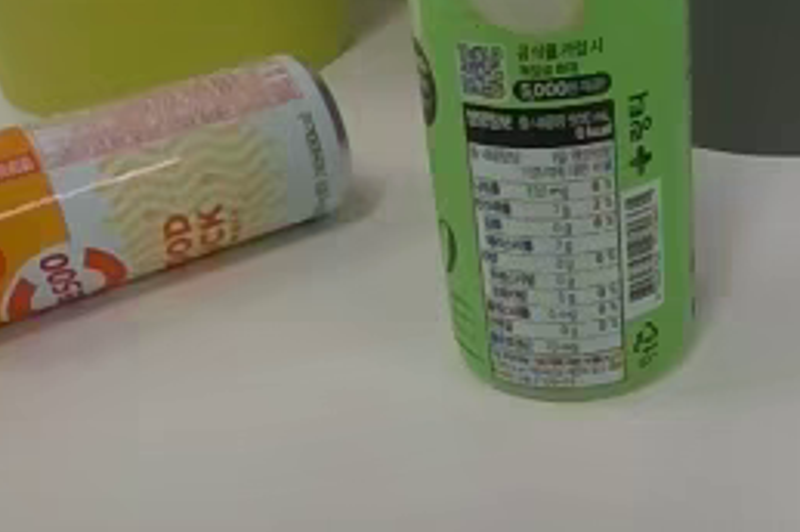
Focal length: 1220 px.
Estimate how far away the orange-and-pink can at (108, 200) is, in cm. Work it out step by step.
Real size ≈ 4.9 cm
Endpoints: (86, 113), (130, 281)
Apparent size = √((130 − 86)² + (281 − 113)²) = 174 px
Distance from the camera = focal length × real size ÷ apparent size = 1220 × 4.9 ÷ 174 = 34.4 cm
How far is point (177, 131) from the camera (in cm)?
35.0
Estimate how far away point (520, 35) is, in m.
0.25
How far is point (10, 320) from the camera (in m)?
0.34
